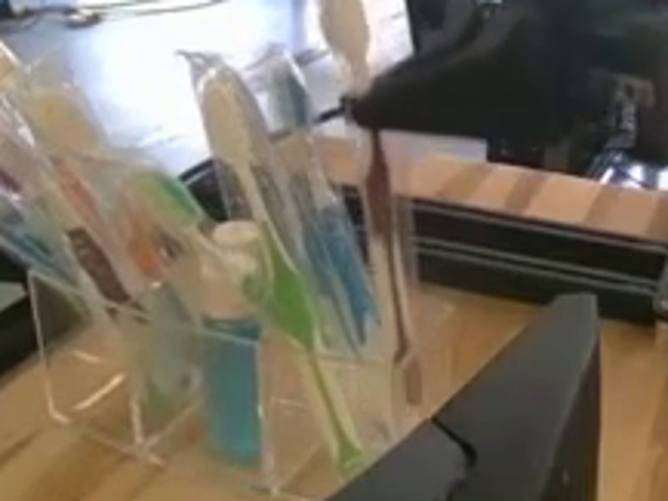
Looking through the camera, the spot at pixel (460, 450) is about 0.071 m away.
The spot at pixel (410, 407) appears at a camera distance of 0.484 m.
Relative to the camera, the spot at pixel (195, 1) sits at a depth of 4.192 m.
